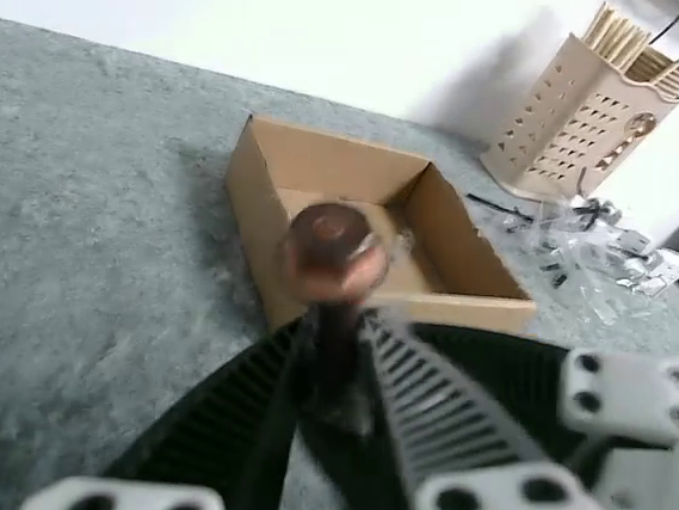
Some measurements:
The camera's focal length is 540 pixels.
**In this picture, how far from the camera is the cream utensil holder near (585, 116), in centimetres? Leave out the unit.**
52.8

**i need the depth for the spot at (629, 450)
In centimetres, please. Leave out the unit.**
10.7

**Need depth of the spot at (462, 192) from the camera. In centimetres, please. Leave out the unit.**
52.4

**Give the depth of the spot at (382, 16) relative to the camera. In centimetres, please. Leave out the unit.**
49.7

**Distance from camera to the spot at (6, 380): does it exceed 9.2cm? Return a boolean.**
true

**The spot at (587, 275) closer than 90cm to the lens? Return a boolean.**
true

